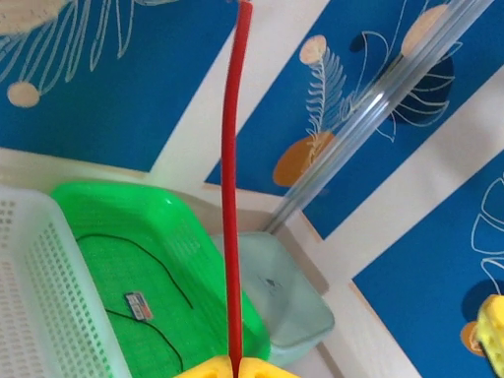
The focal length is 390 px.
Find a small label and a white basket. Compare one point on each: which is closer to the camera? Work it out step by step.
Small label: at (135, 299), depth: about 63.2 cm
White basket: at (19, 358), depth: about 47.0 cm
Compare the depths: 47.0 < 63.2
Answer: white basket
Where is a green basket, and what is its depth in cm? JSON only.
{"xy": [144, 243], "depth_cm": 73.1}
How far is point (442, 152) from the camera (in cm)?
72.7
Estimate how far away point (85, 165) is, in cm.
61.1
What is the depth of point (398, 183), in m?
0.785
